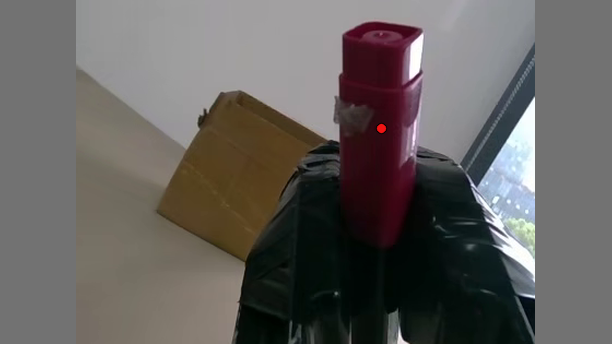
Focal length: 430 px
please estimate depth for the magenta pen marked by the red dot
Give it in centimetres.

6 cm

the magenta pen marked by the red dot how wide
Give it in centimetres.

1 cm

